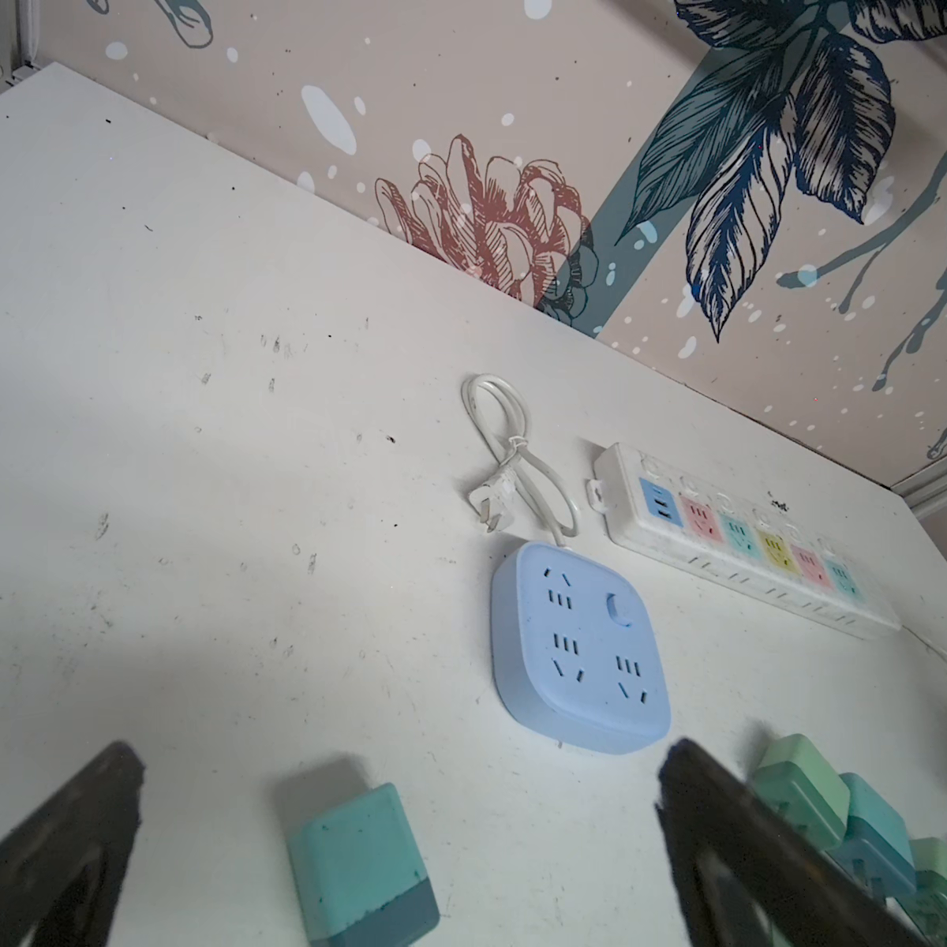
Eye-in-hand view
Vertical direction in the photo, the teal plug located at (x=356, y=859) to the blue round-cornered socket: up.
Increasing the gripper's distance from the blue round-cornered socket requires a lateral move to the left.
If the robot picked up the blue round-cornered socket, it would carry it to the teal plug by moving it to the left in the frame.
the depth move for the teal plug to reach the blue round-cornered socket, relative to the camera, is farther
